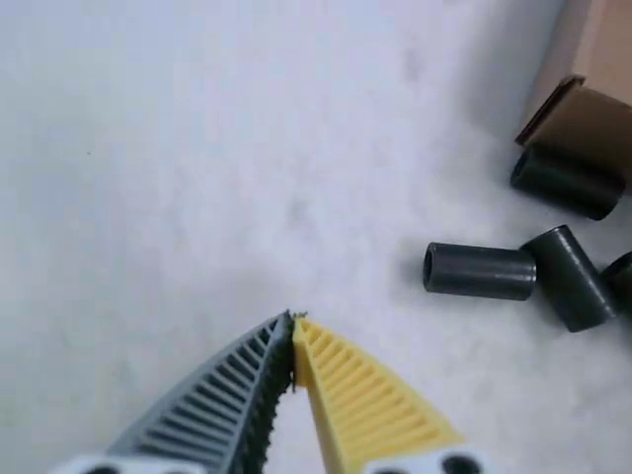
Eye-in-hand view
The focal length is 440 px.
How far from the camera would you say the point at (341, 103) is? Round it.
About 19 centimetres.
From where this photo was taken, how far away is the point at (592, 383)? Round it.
About 15 centimetres.
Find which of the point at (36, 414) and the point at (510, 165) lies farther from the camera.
The point at (510, 165).
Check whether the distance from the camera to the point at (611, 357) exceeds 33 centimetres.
No.
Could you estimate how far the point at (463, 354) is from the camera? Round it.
About 16 centimetres.
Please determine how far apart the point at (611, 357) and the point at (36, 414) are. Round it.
About 20 centimetres.
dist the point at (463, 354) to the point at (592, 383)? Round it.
About 4 centimetres.
